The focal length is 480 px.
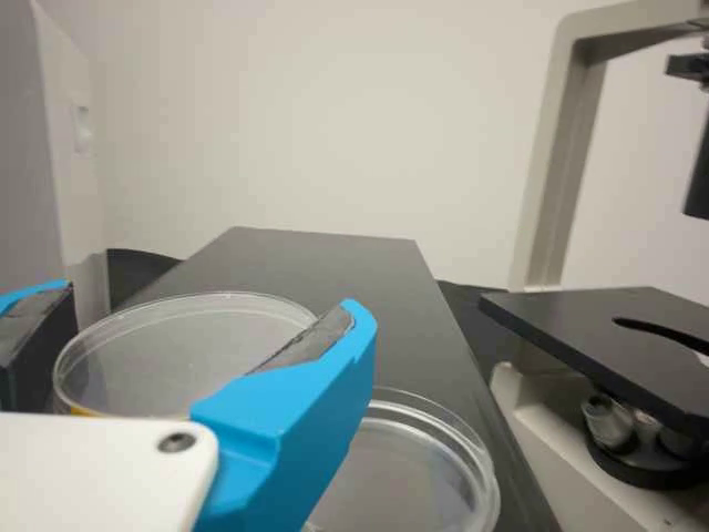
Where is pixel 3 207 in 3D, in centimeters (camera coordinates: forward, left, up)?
(36.1, 26.0, 4.2)

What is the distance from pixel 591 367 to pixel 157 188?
1.012m

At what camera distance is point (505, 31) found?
0.922 meters

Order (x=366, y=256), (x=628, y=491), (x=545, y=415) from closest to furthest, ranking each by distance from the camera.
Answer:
(x=628, y=491), (x=545, y=415), (x=366, y=256)

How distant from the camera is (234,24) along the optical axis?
0.968m

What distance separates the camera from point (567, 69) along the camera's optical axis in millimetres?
375

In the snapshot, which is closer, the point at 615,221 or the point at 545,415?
the point at 545,415

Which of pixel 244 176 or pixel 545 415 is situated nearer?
pixel 545 415

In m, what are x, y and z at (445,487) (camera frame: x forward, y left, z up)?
(0.190, -0.035, -0.087)

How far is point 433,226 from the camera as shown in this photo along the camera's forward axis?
3.396 ft

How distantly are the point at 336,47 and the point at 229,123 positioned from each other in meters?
0.269

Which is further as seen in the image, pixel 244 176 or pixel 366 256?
pixel 244 176

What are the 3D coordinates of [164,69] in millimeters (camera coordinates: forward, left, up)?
(1005, 393, 404)

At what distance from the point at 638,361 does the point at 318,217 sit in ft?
2.743

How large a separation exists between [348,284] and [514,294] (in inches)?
5.89

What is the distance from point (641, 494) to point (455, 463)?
16.7 cm

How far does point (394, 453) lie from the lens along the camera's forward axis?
20.8 centimetres

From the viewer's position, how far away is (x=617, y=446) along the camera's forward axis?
30.0 centimetres

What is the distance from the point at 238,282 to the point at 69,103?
20.5 centimetres

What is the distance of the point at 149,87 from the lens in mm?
1018

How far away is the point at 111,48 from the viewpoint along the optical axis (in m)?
1.004

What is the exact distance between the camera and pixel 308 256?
0.534m

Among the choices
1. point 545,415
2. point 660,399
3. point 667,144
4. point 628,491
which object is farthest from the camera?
point 667,144
